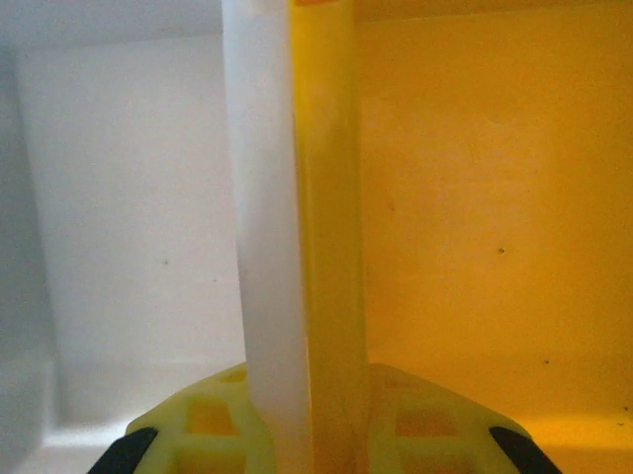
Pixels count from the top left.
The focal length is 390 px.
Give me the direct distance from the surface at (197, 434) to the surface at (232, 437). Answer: 6 mm.
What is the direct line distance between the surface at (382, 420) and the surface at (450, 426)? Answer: 11 mm.
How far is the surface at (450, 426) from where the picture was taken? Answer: 62 mm.
